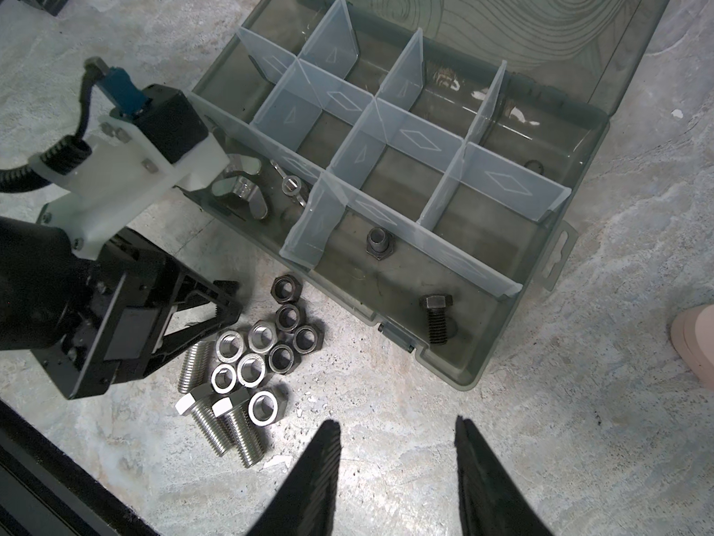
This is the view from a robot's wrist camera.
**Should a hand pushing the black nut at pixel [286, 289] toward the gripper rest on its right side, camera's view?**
no

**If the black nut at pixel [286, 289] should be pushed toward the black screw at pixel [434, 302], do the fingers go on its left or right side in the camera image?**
left

